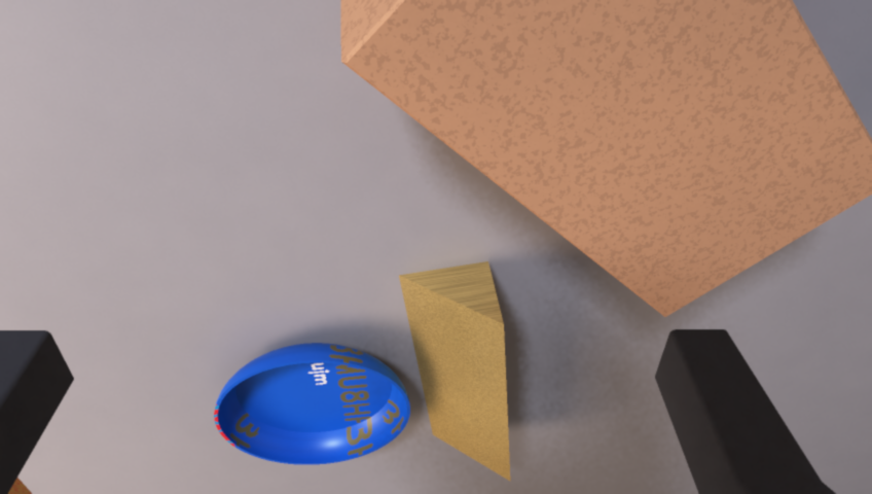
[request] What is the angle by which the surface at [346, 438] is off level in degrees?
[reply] 57 deg
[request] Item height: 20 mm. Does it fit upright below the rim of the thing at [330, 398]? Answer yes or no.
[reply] no
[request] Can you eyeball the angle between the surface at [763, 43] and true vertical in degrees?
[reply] 90 deg
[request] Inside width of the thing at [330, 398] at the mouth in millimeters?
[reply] 89 mm
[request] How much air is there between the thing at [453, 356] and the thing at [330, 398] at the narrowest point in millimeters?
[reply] 12 mm
